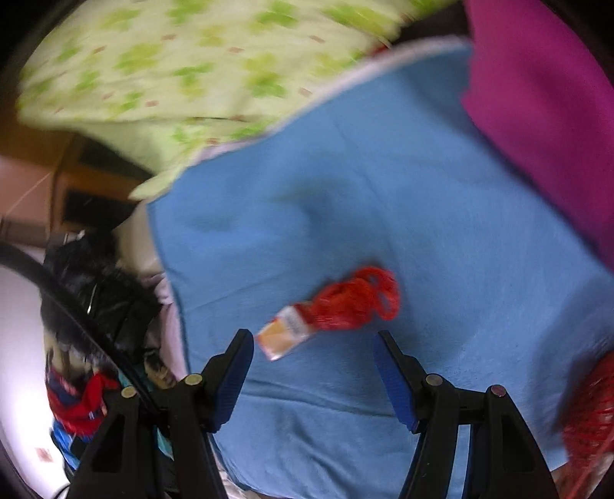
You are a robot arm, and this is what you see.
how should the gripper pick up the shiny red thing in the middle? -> close the fingers gently around its red middle so it doesn't get crushed or slip.
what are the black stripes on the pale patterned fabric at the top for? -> there are no black stripes, it has a green and yellow pattern
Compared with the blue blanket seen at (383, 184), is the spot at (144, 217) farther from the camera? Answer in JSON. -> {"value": true}
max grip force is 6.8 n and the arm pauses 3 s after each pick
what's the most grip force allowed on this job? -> 6.8 n
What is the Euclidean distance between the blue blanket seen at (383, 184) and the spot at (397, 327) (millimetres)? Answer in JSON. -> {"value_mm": 188}
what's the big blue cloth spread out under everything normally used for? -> covering a bed
